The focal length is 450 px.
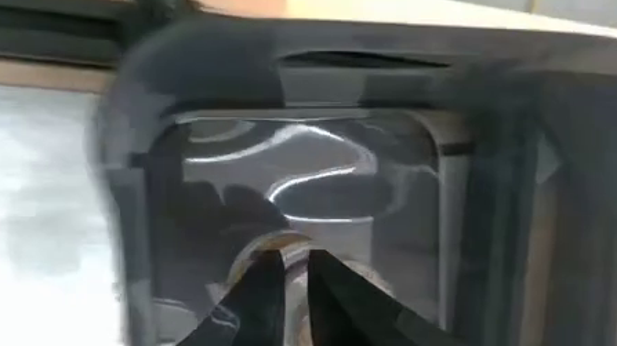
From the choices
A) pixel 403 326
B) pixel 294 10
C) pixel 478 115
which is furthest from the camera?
pixel 478 115

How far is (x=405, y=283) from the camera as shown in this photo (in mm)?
196

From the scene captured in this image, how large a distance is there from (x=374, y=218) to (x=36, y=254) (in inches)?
5.12

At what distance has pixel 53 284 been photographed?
148mm

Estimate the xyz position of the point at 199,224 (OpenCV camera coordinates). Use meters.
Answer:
(-0.041, 0.019, 0.165)

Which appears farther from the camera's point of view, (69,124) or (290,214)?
(290,214)

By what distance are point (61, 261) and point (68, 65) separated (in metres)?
0.069

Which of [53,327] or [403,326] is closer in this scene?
[403,326]

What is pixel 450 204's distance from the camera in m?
0.201

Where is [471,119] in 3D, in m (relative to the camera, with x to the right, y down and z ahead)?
(0.068, -0.022, 0.199)

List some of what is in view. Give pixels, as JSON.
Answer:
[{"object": "jar", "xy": [278, 243]}]

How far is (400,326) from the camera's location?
0.227 feet

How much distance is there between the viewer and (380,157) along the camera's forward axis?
18.9 cm

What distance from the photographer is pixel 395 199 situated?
0.193 meters

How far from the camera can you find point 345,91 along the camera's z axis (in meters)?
0.173

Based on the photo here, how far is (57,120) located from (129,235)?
0.047 m

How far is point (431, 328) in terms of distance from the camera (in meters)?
0.070

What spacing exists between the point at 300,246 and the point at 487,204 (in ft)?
0.271
